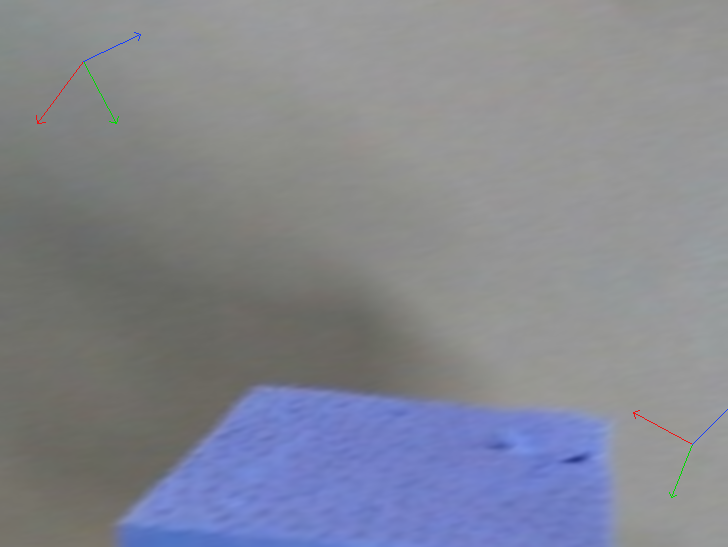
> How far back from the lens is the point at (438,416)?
17.2 cm
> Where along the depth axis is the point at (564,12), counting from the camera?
25.6 cm
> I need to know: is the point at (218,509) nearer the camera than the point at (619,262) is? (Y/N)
Y
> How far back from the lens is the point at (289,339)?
26.7 cm
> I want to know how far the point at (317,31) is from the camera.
26.5 cm
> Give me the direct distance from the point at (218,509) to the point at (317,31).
15.9 cm
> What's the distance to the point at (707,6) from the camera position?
25.0 cm
